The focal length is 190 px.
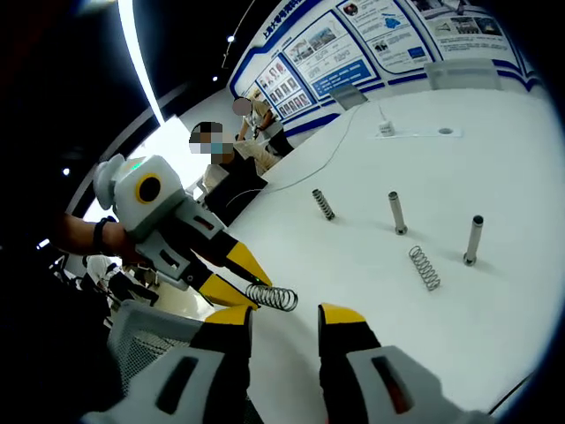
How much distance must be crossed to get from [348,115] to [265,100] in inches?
127.93

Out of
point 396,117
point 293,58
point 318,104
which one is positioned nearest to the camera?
point 396,117

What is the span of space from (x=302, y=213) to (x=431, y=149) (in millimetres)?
309

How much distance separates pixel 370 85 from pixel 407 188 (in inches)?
89.16

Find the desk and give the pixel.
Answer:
[529,176]

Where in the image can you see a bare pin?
(474, 238)

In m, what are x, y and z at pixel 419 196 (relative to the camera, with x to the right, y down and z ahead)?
(0.197, -0.033, 0.221)

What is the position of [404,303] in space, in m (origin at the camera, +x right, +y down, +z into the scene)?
(0.115, 0.082, 0.140)

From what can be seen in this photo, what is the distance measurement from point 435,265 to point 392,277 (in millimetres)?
52

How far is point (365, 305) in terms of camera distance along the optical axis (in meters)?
0.166

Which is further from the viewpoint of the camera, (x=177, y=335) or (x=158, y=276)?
(x=177, y=335)

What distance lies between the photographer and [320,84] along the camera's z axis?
2176 millimetres

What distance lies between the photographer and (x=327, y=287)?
21.2 centimetres

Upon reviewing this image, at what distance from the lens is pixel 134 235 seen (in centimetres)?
13.0

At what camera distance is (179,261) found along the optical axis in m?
0.140

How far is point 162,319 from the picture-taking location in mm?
205

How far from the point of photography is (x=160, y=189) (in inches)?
5.41

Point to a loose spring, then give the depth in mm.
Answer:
[423,268], 151 mm

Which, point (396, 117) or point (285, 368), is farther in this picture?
point (396, 117)

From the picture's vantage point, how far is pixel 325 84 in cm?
210.9
